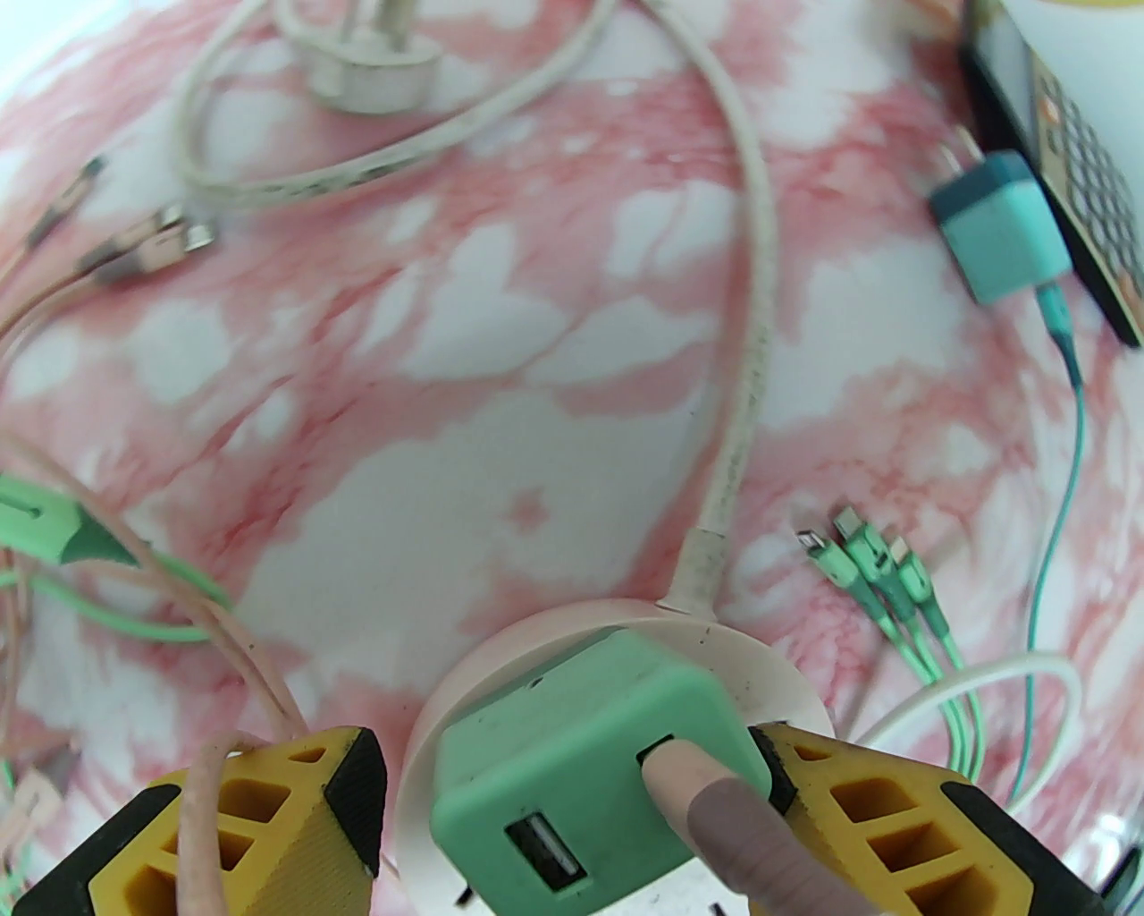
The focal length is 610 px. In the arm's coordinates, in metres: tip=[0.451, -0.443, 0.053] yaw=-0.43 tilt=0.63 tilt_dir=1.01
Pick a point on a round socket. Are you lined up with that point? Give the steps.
Round socket: pixel (778, 680)
Where the gripper would land if it went straight down: (523, 739)
Error right in the picture ≈ 0.054 m
Error up in the picture ≈ 0.003 m
Picture right, in the arm's axes = (cos(yaw), sin(yaw)) = (cos(-0.43), sin(-0.43)) = (0.909, -0.417)
Picture up, in the arm's axes = (-sin(yaw), cos(yaw)) = (0.417, 0.909)
Move = error right · picture right + error up · picture up = 0.054 · (0.909, -0.417) + 0.003 · (0.417, 0.909) = (0.050, -0.020) m
New position = tip + move = (0.451, -0.443) + (0.050, -0.020) = (0.501, -0.463) m
Distance to move = √(0.050² + (-0.020)²) = 0.054 m
Lined up (within 0.02 m)? 0.054 ≥ 0.02, so no
